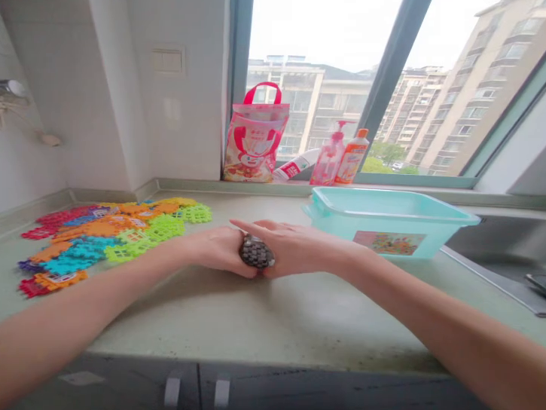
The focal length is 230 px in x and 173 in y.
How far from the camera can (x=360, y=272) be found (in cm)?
26.0

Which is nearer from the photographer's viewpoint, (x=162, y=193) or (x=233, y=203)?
(x=162, y=193)

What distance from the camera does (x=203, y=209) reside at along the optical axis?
0.563m

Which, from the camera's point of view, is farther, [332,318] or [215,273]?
[215,273]

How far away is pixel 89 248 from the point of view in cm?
33.6

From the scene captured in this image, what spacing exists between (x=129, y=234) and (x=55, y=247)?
0.378ft

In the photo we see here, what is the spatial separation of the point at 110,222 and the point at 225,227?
0.238 m

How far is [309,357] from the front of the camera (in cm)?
24.1

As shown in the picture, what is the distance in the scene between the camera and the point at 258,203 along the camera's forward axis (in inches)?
33.17

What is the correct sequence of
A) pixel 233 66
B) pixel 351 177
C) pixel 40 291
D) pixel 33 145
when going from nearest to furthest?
pixel 40 291, pixel 33 145, pixel 233 66, pixel 351 177

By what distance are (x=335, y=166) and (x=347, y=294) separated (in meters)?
0.560

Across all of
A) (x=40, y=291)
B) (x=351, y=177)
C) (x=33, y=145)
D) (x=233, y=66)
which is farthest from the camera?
(x=351, y=177)

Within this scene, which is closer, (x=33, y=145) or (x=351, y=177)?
(x=33, y=145)

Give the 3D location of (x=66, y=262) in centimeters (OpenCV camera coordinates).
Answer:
(-31.5, 11.5, 30.1)

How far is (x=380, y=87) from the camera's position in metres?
0.759

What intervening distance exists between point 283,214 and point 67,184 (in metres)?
0.685

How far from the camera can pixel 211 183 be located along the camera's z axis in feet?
2.476

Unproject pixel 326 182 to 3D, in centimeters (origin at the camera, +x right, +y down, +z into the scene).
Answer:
(16.9, -9.7, 81.5)

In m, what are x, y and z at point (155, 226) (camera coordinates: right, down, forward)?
(-0.245, 0.058, 0.451)

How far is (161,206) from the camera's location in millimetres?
525

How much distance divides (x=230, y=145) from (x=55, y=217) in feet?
1.657

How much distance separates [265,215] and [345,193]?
39.9 cm

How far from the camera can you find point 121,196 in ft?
1.819
